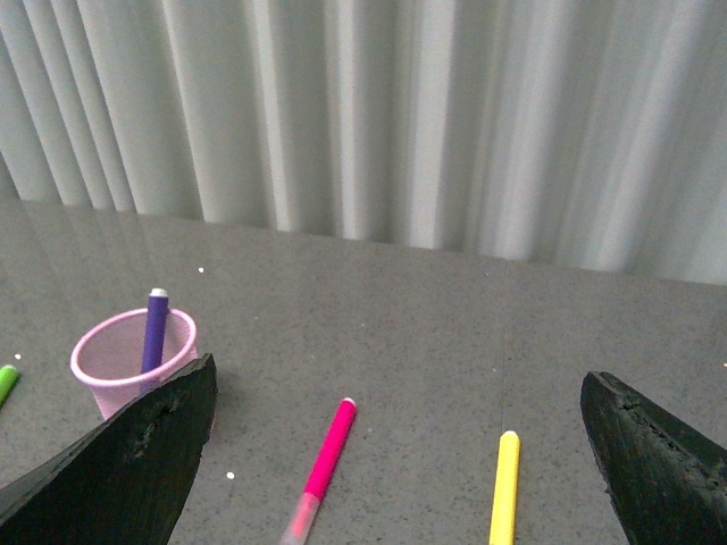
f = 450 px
What's the along-axis gap between the gripper tips and the pink pen at pixel (301, 521) in metres? Tell me briefly.
Answer: Close to 0.109 m.
Is the pink cup right of the gripper or left of it? Answer in a sentence.
Answer: It's left for the pink cup.
Looking at the image, how far left or right of the fingertips is the purple pen at pixel (157, 307) in metres? Tell me briefly.
Answer: Around 0.174 m left.
What movement along the gripper's own three axes takes its tips to the yellow marker at pixel (508, 459) in metres? Answer in a sentence.
Answer: The fingertips need to go 0.105 m right, 0.229 m down and 0.158 m forward.
How far must the end effector travel sideways and vertically to aim directly at the pink pen at pixel (301, 521) in metres? Answer in a sentence.
Answer: Slide 0.051 m left and 0.232 m down.
Give the along-axis distance from the fingertip plane to the pink cup. I need it in metres. Tell me briefly.
Answer: About 0.210 m along the axis.
